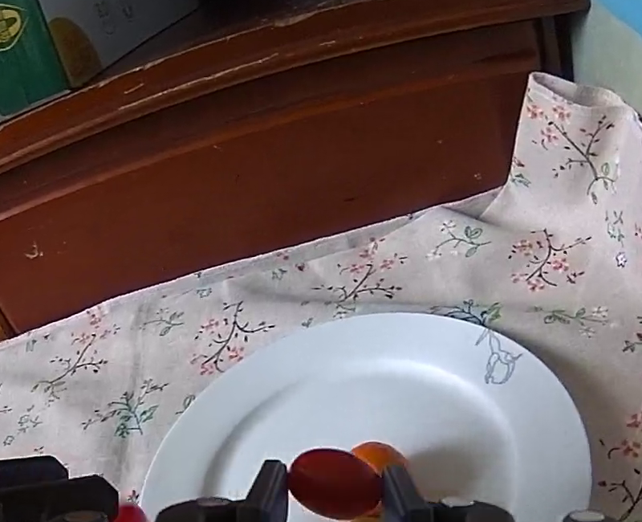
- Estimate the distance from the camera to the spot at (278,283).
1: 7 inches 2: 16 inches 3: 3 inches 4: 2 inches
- 2
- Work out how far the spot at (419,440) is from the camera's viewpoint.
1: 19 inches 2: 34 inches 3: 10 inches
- 3
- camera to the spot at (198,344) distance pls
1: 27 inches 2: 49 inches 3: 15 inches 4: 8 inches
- 3
